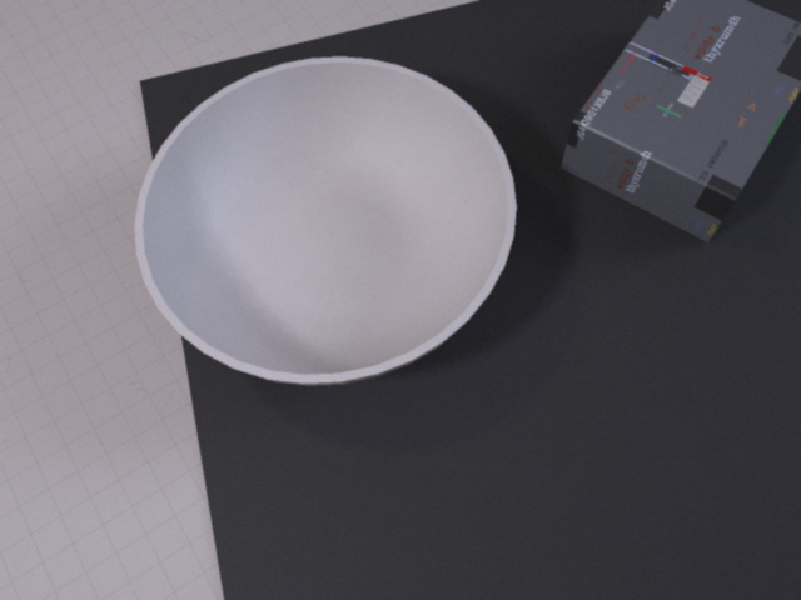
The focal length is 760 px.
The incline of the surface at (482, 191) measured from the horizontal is 60 degrees.
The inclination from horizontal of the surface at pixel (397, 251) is 0 degrees.
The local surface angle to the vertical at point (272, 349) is 47 degrees.
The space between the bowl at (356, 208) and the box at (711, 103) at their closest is 3.6 centimetres.
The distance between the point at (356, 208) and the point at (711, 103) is 14.8 centimetres.
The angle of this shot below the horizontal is 65 degrees.
